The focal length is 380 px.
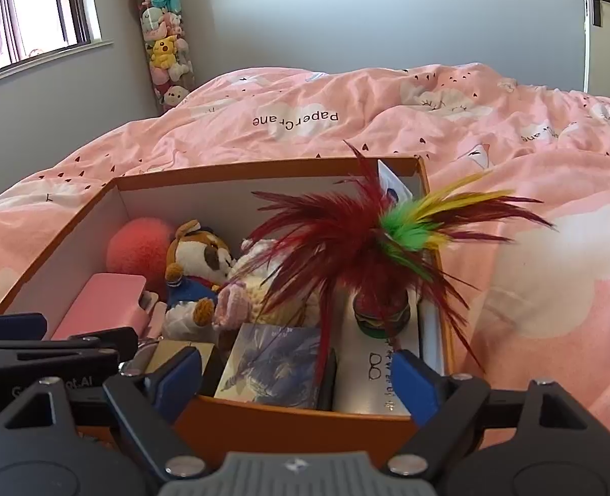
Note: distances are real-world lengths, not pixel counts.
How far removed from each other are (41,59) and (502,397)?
2.023 m

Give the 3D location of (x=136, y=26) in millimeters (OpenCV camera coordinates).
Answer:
(-1027, -1385, 1880)

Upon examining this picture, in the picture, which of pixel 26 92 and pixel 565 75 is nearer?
pixel 26 92

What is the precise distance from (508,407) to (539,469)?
0.035 m

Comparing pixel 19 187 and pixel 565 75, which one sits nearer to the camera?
pixel 19 187

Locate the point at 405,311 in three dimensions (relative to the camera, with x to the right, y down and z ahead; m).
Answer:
(0.069, 0.043, 0.250)

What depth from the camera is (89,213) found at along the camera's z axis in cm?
31.3

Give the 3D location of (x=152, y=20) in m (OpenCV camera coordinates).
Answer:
(-0.890, -1.359, 1.820)

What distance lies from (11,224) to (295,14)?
6.500 feet

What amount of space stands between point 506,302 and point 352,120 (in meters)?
0.539

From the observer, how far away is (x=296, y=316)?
0.851ft

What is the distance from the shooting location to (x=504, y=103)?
2.580 feet

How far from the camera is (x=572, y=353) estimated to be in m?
0.166

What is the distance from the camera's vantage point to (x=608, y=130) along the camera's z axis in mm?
582

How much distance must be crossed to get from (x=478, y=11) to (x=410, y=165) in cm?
195.1

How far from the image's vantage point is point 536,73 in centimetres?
164.2

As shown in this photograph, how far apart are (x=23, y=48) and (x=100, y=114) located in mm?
742

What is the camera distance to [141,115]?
2071mm

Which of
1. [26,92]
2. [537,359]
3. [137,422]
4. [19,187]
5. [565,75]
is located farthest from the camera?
[565,75]

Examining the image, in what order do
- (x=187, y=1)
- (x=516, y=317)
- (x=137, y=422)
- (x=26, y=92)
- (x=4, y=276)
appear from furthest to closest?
(x=187, y=1), (x=26, y=92), (x=4, y=276), (x=516, y=317), (x=137, y=422)

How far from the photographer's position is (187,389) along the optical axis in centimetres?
10.7

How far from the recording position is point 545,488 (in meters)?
0.042

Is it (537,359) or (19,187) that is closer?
(537,359)
